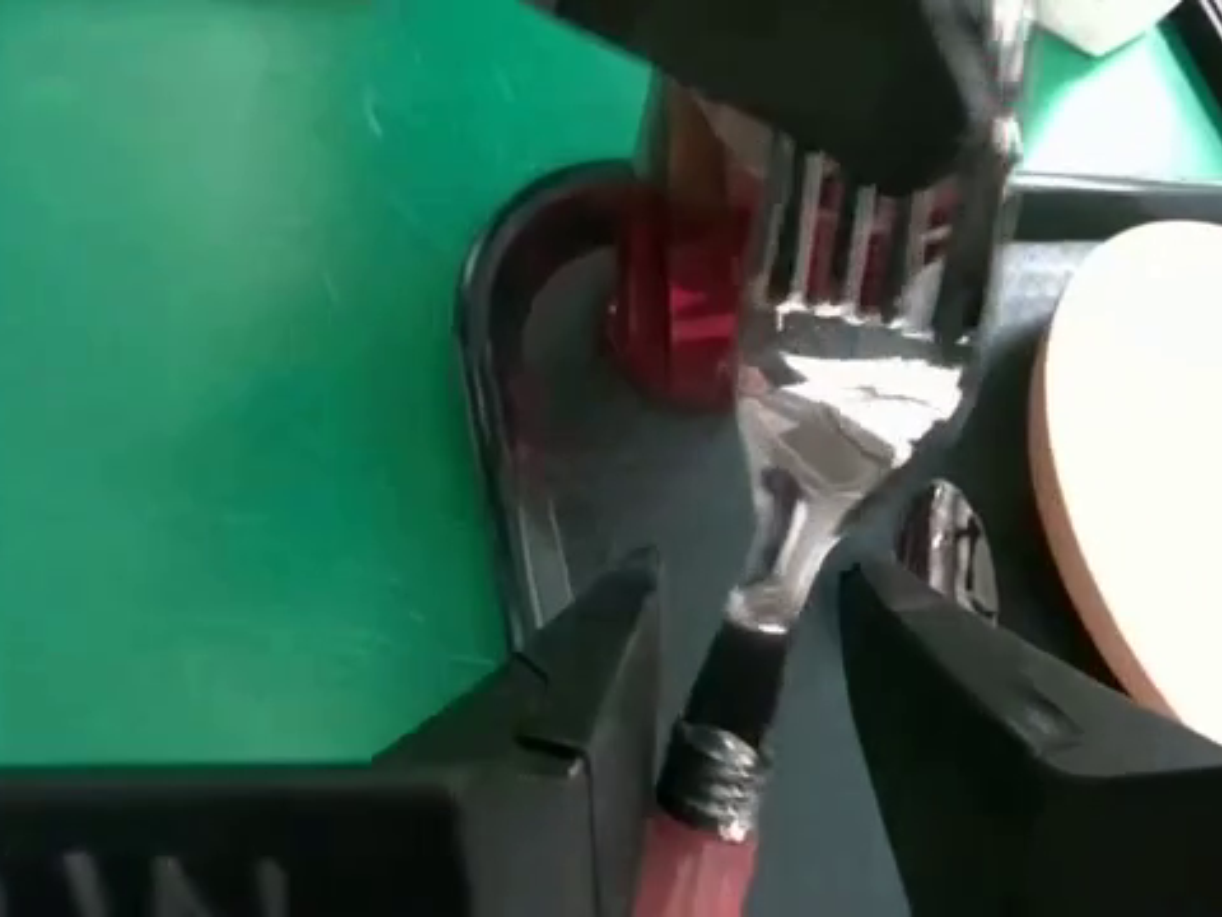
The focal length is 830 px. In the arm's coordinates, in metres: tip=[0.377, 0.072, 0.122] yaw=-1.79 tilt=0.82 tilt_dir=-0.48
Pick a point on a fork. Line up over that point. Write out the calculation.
Fork: at (780, 551)
Where the gripper would land: (774, 597)
Error right in the image ≈ -0.005 m
Error up in the image ≈ 0.002 m
Image right, in the arm's axes = (cos(yaw), sin(yaw)) = (cos(-1.79), sin(-1.79)) = (-0.217, -0.976)
Image up, in the arm's axes = (-sin(yaw), cos(yaw)) = (0.976, -0.217)
Move = error right × image right + error up × image up = -0.005 × (-0.217, -0.976) + 0.002 × (0.976, -0.217) = (0.003, 0.004) m
Goal = tip + move = (0.377, 0.072) + (0.003, 0.004) = (0.380, 0.076) m
Length of the move = √(0.003² + 0.004²) = 0.005 m
Lined up already (within 0.02 m)? 0.005 < 0.02, so yes
